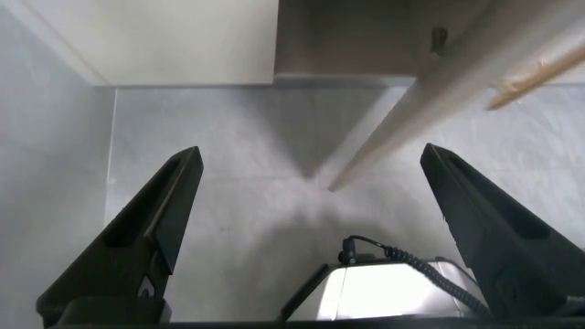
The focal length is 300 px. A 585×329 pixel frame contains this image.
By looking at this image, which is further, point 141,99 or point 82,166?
point 141,99

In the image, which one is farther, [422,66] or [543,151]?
[543,151]

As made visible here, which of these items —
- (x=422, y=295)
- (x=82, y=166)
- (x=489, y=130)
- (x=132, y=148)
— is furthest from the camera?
(x=489, y=130)

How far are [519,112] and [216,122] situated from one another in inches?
38.13

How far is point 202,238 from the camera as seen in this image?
0.748 meters

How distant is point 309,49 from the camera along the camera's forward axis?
2.532 ft

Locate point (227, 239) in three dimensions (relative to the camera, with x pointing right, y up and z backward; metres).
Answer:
(-0.162, -0.184, -0.754)

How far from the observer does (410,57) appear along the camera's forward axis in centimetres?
79.1

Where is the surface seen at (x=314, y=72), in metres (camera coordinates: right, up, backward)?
(0.058, 0.235, -0.746)

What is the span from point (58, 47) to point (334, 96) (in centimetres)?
65.7

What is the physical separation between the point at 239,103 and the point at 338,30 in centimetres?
33.3

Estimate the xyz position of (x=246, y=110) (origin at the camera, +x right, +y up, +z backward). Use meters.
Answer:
(-0.127, 0.161, -0.846)

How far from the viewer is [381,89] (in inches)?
36.08

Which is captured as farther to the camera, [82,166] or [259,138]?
[259,138]

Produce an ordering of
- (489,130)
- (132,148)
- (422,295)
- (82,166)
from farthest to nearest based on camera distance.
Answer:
(489,130) > (132,148) > (82,166) > (422,295)

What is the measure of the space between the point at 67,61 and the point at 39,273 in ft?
1.369

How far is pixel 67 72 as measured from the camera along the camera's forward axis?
61.6 centimetres

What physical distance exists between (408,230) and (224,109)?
0.606 meters

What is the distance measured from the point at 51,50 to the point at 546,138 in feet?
4.433

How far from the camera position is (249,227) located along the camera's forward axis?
76.8 cm

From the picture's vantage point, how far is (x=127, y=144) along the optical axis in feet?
2.570

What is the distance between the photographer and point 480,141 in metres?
0.919

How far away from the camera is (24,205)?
0.506m
